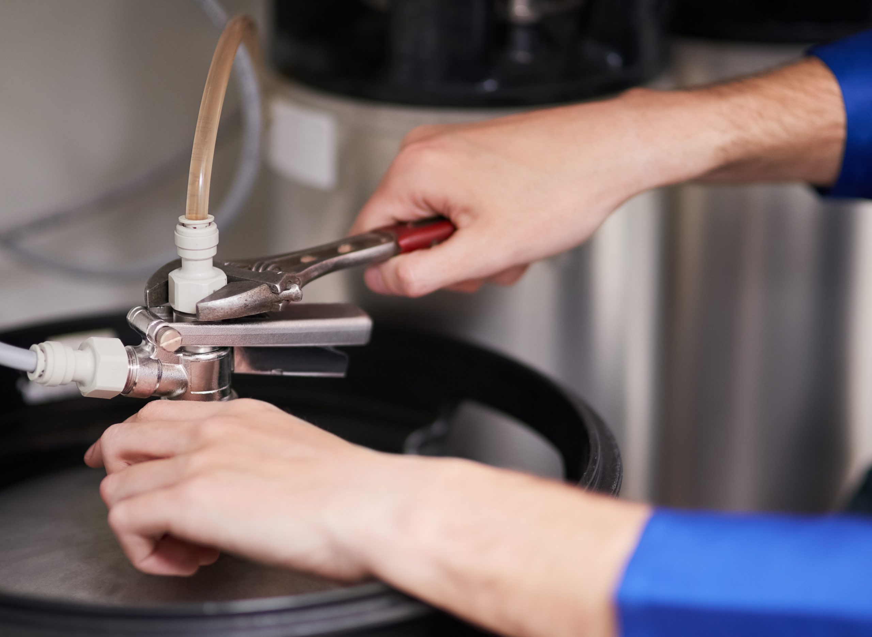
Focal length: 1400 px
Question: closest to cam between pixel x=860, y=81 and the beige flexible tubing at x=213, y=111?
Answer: the beige flexible tubing at x=213, y=111

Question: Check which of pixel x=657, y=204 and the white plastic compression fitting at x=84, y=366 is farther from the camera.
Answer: pixel x=657, y=204

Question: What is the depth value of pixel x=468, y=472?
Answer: 54.1 cm

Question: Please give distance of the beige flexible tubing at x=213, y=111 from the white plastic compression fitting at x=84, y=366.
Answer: 12.0 cm

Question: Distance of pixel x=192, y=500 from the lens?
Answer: 52.9 cm

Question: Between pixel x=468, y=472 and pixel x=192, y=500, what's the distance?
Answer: 10.6 cm

